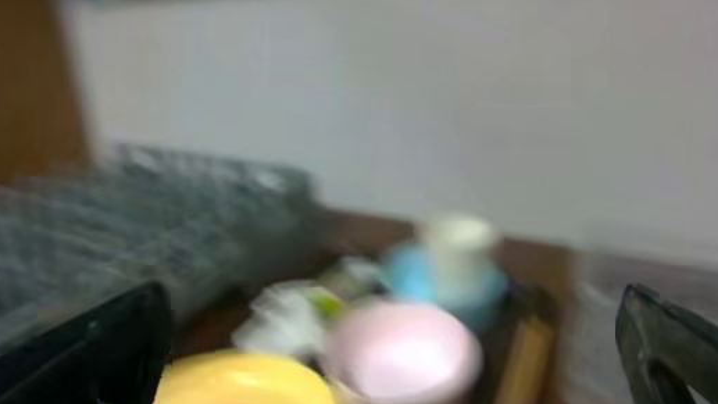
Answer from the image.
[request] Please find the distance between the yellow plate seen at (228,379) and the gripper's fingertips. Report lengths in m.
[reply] 0.348 m
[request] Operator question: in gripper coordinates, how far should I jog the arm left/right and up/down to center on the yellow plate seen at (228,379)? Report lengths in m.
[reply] 0.136 m left, 0.256 m down
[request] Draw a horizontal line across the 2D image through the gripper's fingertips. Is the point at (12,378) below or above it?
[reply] below
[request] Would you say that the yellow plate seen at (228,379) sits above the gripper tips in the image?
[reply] no
